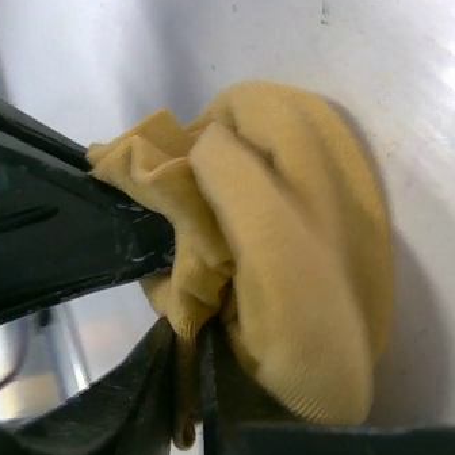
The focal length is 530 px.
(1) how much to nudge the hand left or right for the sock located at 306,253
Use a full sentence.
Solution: To line the gripper up with the sock located at 306,253, it needs to move 0.9 inches to the right.
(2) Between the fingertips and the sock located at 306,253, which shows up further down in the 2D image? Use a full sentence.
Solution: In the 2D image, the fingertips appear further down.
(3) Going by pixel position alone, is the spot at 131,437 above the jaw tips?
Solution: No.
